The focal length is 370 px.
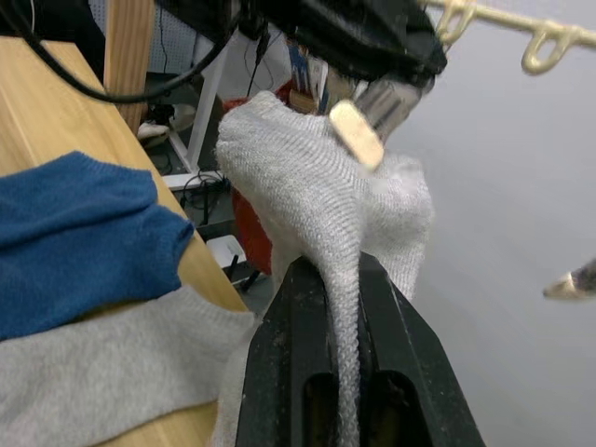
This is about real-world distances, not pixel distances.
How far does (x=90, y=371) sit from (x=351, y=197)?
0.256 meters

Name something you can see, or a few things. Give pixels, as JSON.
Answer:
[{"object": "clip", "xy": [358, 130]}]

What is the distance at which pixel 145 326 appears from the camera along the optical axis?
293 millimetres

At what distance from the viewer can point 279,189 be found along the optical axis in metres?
0.083

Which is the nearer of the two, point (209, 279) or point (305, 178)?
point (305, 178)

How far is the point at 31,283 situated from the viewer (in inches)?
10.98

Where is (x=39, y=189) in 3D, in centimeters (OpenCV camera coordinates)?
(-24.4, -2.9, 33.9)

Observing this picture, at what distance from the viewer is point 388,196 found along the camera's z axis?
11.0cm

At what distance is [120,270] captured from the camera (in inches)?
12.45

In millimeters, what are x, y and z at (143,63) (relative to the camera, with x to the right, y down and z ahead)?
(-226, -230, 529)

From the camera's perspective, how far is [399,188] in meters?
0.115

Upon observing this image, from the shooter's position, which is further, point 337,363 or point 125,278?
point 125,278

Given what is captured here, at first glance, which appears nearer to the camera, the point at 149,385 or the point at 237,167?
the point at 237,167

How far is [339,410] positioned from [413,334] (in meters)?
0.018

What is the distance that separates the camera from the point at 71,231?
327 millimetres

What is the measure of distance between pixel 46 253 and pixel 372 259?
0.318m

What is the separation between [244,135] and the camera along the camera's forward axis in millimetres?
96

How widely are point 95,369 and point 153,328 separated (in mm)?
50
